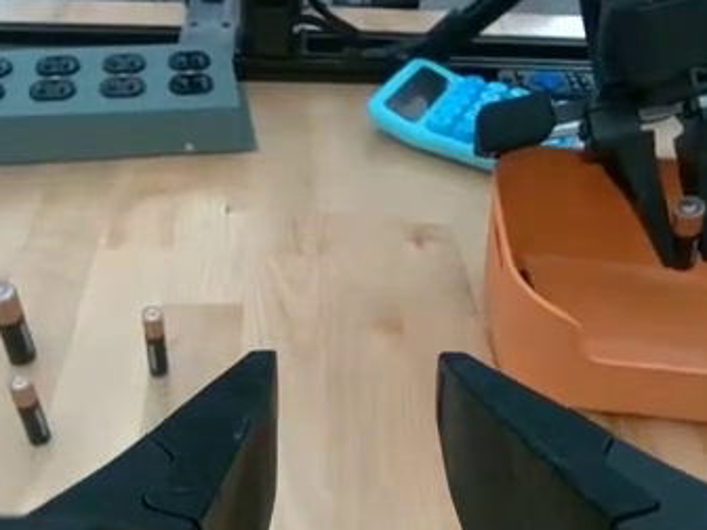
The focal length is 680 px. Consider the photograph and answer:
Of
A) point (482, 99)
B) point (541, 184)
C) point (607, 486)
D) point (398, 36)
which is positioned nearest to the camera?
point (607, 486)

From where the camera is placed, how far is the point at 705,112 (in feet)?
1.124

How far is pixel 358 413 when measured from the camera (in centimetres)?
34.8

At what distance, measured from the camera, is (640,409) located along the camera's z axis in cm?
34.5

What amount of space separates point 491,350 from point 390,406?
0.072m

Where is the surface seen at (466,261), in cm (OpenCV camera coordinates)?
(7.1, -0.2, 44.4)

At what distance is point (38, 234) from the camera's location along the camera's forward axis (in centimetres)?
42.8

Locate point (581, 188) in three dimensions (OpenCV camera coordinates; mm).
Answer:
(135, -46, 415)

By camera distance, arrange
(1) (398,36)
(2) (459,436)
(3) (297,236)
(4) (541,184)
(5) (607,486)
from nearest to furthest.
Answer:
(5) (607,486) < (2) (459,436) < (4) (541,184) < (3) (297,236) < (1) (398,36)

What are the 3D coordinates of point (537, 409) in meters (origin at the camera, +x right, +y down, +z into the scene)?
(0.023, 0.018, 0.087)

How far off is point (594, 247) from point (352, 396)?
7.54 inches

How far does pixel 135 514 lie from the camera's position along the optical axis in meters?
0.057

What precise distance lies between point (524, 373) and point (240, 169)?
0.265 metres

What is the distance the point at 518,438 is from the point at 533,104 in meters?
0.309

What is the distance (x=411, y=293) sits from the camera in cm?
41.8

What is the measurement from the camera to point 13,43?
0.605 metres

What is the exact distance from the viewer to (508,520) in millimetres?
81

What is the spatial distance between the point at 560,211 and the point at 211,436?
15.05 inches

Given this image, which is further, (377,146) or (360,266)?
(377,146)

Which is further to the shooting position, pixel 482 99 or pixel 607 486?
pixel 482 99

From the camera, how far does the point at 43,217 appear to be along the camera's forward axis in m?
0.441

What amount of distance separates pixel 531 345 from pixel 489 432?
25.1 cm

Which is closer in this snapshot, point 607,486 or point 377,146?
point 607,486
